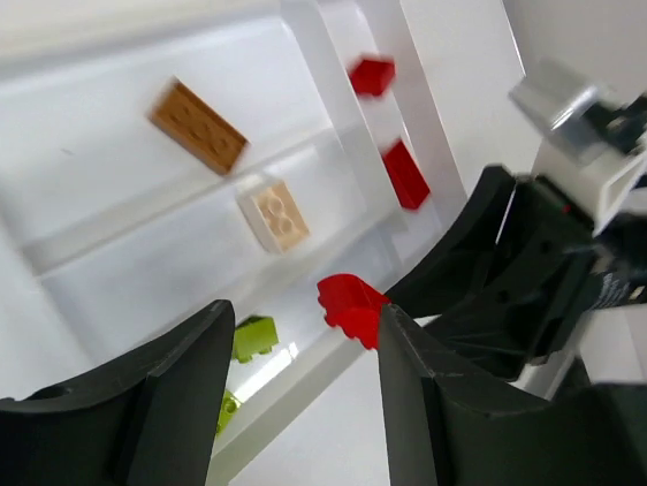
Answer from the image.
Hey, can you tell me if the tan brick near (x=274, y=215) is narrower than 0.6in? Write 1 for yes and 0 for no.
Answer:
0
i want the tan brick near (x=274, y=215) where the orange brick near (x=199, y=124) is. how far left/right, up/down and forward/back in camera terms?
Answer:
Left by 1.9in; up by 2.4in; back by 0.7in
